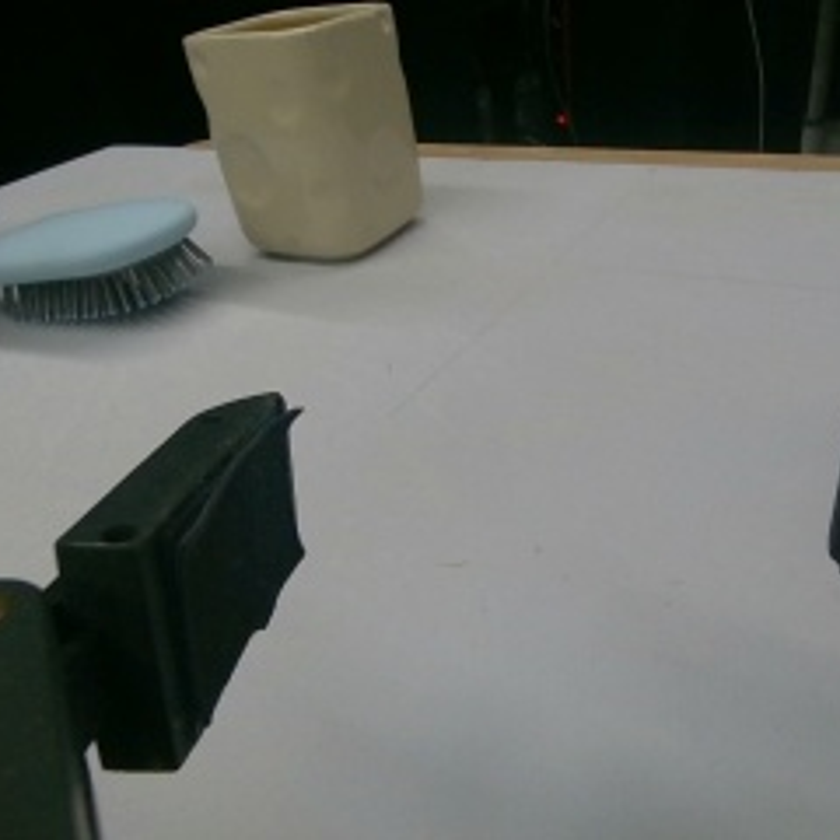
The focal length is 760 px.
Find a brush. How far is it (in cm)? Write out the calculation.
Pixel: (92, 264)
Endpoints: (17, 227), (31, 321)
Size in the image = √((31 − 17)² + (321 − 227)²) = 95 px
Physical size ≈ 4.4 cm
Distance = focal length × physical size / size in the image = 760 × 4.4 / 95 = 35.2 cm
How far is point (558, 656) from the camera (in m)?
0.172
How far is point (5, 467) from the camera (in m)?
0.261
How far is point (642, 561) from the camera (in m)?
0.192
